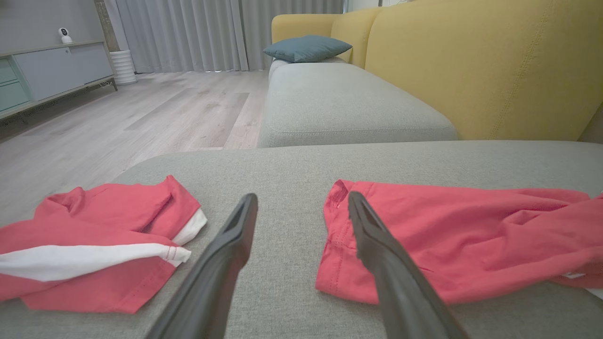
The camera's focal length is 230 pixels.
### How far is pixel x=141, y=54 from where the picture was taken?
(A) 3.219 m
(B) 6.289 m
A

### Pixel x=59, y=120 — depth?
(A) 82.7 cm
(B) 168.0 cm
B

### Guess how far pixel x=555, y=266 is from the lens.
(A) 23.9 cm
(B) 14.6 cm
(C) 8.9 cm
B

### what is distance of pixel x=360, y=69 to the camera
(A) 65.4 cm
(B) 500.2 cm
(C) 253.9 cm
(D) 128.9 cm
D

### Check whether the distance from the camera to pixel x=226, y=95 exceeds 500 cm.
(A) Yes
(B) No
B

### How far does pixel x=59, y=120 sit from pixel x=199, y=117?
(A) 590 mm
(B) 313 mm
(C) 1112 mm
C

